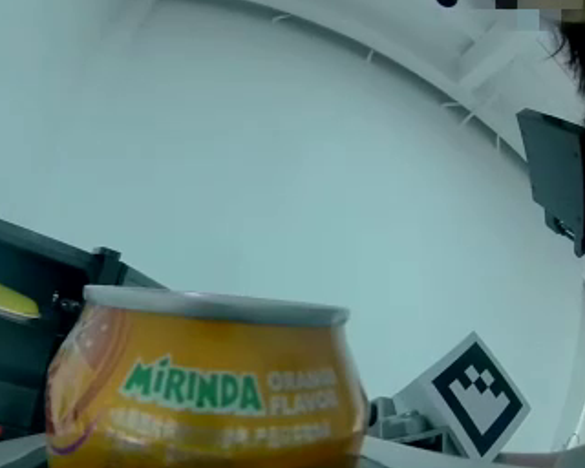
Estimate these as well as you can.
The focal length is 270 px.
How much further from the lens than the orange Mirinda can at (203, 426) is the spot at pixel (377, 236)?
1.34m
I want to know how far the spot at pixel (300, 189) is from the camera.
1.30m
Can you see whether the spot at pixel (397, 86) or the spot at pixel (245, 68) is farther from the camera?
the spot at pixel (397, 86)
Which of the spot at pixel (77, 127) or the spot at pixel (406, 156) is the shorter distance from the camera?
the spot at pixel (77, 127)
